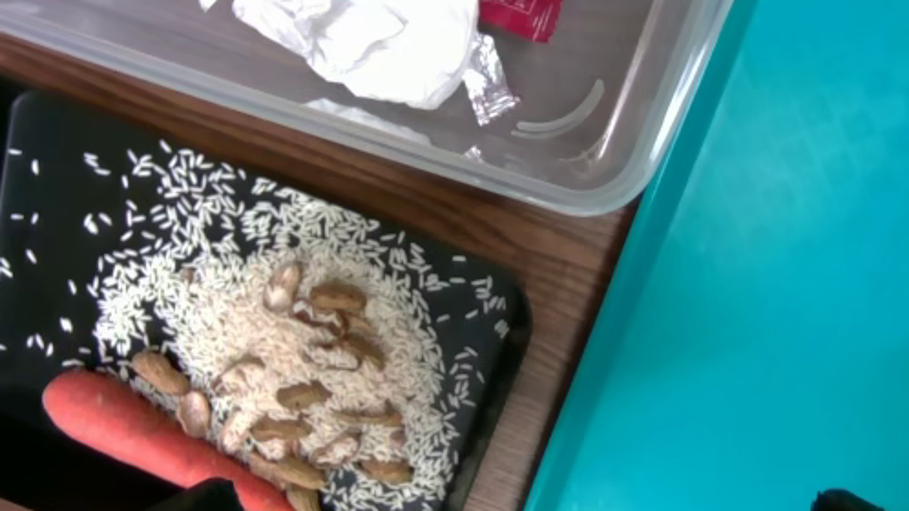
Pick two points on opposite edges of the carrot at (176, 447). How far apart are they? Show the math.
True size ≈ 12.2 cm
Endpoints: (46, 387), (283, 497)
Apparent size = √((283 - 46)² + (497 - 387)²) = 261 px
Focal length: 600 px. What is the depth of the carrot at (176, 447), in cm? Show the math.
Depth = focal length · true size / apparent size = 600 · 12.2 / 261 = 28.0 cm
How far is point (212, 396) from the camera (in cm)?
28.8
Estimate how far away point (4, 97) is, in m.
0.27
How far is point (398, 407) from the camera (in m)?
0.28
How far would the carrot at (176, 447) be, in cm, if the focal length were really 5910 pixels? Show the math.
Depth = focal length · true size / apparent size = 5910 · 12.2 / 261 = 276.3 cm
